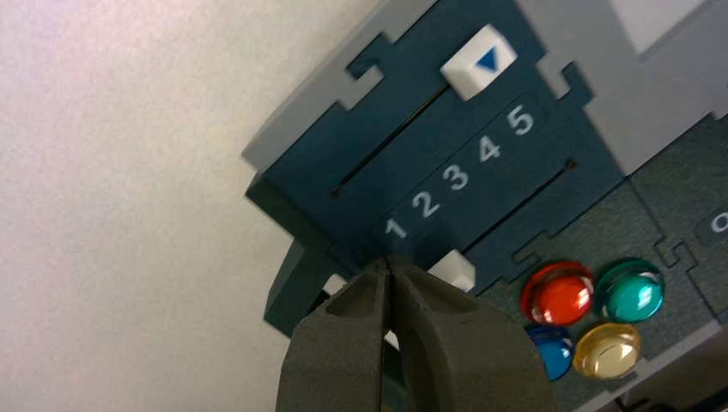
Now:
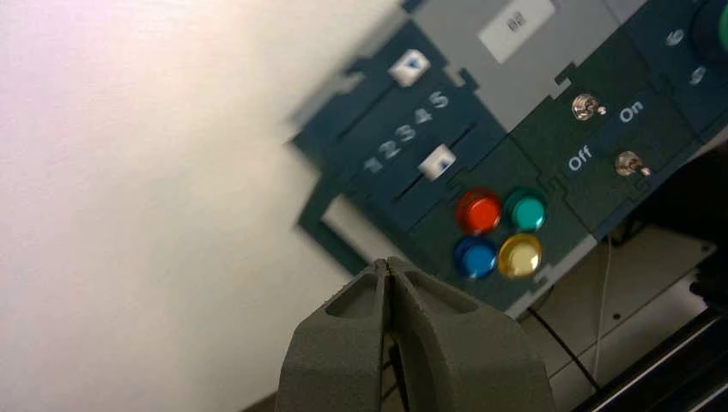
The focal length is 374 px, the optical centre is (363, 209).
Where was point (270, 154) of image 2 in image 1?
[234, 164]
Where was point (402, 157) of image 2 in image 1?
[441, 218]
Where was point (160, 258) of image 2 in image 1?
[89, 302]
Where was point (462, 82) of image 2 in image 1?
[565, 89]
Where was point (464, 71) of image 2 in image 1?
[573, 69]
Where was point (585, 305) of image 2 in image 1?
hidden
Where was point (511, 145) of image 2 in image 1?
[627, 195]
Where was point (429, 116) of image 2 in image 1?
[496, 150]
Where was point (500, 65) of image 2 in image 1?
[640, 57]
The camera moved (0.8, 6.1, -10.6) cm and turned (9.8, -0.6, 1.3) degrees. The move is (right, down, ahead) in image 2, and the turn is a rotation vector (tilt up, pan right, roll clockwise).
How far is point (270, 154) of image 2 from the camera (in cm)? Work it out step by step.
Match in image 1: (234, 164)
Lens distortion: small
Corrected for the turn = (234, 164) rotated by (-9.8, 0.6, -1.3) degrees = (239, 231)
Shift in y = 231 - 154 = 77 px
Pixels from centre = 231 - 209 = 22 px
Depth = (focal length * move down - pixels from centre * move ahead) / shift = (374 * 6.1 - 22 * (-10.6)) / 77 = (2281.4 - (-233.2)) / 77 = 2514.6 / 77 = 32.7 cm
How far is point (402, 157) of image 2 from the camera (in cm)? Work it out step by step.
Match in image 1: (441, 218)
Lens distortion: small
Corrected for the turn = (441, 218) rotated by (-9.8, 0.6, -1.3) degrees = (448, 281)
Shift in y = 281 - 157 = 124 px
Pixels from centre = 281 - 209 = 72 px
Depth = (focal length * move down - pixels from centre * move ahead) / shift = (374 * 6.1 - 72 * (-10.6)) / 124 = (2281.4 - (-763.2)) / 124 = 3044.6 / 124 = 24.6 cm
